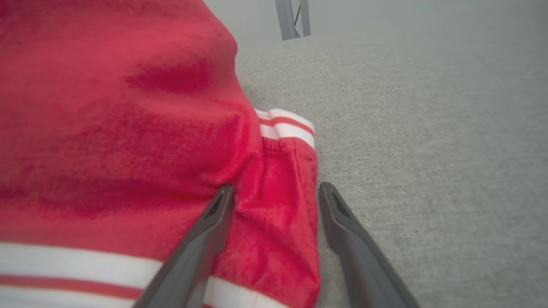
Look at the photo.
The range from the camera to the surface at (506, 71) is 5.3 in.
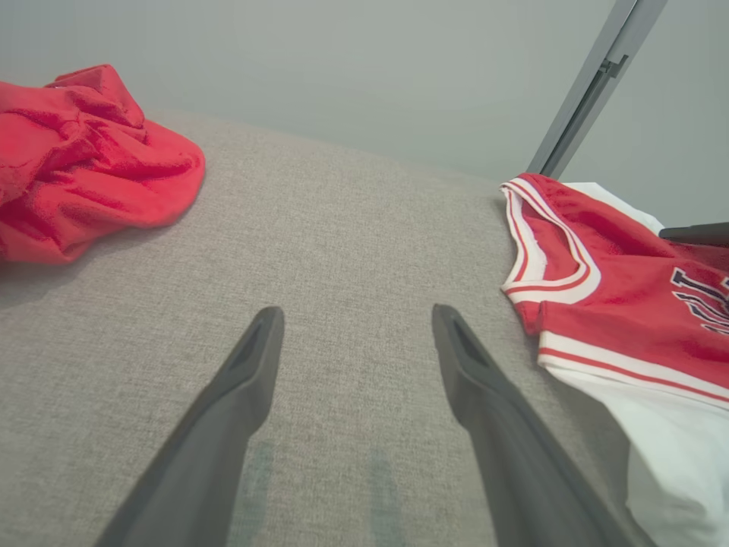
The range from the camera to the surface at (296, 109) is 24.8 in.
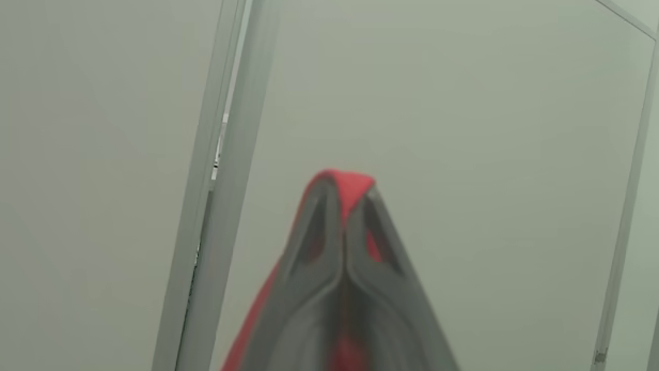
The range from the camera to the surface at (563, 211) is 41.2 in.
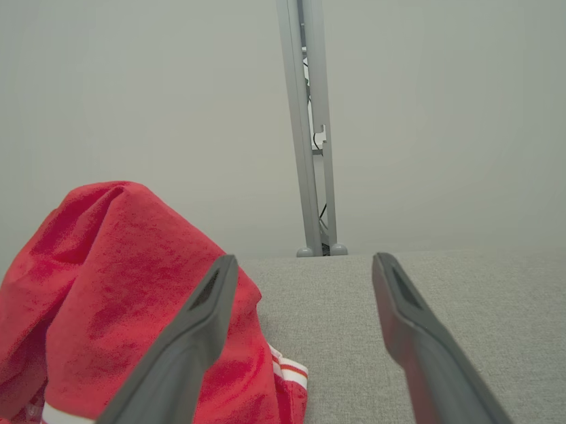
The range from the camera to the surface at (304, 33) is 24.3 in.
